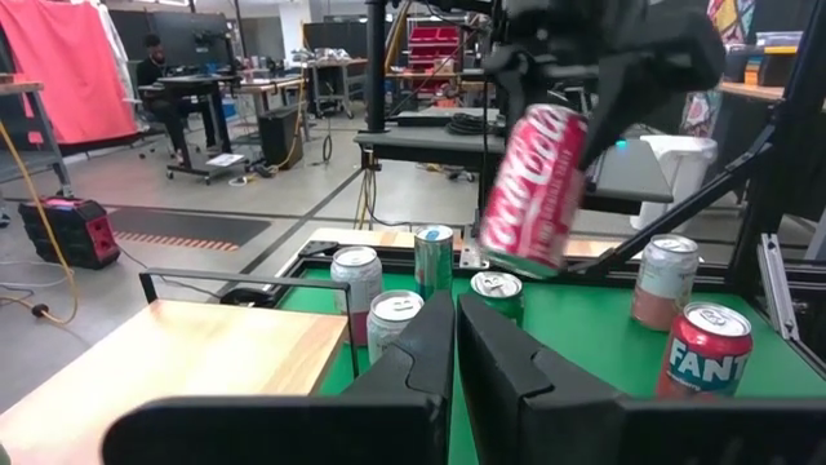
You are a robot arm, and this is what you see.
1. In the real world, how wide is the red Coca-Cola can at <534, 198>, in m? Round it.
It's about 0.06 m across.
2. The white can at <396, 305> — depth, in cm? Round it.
Estimated at 43 cm.
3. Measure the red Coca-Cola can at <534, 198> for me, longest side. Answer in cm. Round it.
Probably 13 cm.
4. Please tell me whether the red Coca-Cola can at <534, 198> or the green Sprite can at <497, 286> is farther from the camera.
The green Sprite can is deeper.
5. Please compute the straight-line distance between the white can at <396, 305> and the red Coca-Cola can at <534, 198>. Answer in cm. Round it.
Best guess: 19 cm.
